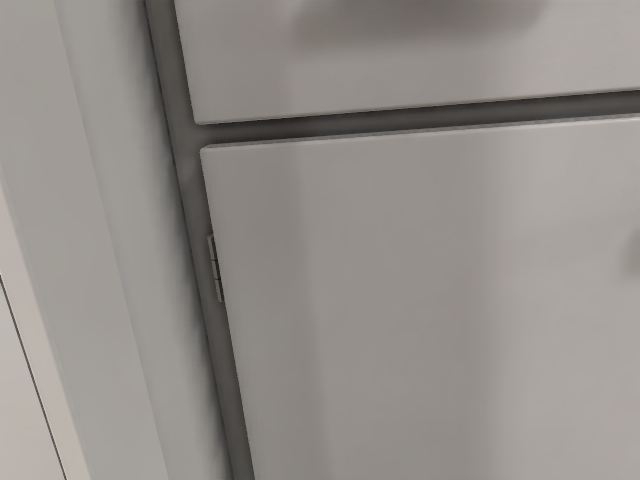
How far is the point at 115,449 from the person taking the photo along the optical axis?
0.25 meters

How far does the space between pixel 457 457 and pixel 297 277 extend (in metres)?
0.19

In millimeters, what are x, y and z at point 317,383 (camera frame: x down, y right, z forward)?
(109, -2, 393)

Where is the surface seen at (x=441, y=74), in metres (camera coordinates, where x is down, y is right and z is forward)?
(-0.098, 0.072, 0.307)

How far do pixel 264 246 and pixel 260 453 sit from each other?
18.2 centimetres

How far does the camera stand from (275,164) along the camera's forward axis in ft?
1.11

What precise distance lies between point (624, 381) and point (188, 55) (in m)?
0.36

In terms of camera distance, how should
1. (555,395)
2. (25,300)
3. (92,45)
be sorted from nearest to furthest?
(25,300) < (92,45) < (555,395)

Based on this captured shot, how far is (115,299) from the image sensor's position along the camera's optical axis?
25.6 centimetres

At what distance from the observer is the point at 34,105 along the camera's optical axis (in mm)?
204

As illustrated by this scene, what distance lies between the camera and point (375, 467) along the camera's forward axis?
414 millimetres

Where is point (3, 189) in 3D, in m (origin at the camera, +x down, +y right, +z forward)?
(-0.018, -0.114, 0.187)

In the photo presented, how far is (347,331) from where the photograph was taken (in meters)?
0.37

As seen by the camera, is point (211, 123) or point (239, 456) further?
point (239, 456)

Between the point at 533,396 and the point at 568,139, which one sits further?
the point at 533,396

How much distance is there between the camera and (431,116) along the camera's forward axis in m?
0.33

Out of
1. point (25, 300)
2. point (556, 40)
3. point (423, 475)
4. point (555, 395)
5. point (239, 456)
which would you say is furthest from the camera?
point (239, 456)

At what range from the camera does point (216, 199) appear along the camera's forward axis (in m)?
0.35

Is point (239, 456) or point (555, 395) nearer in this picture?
point (555, 395)

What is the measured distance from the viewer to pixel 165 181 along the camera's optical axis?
1.155ft

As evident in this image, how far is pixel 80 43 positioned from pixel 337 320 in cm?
23.4

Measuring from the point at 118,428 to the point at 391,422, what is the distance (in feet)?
0.71

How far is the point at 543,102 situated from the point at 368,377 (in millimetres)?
223
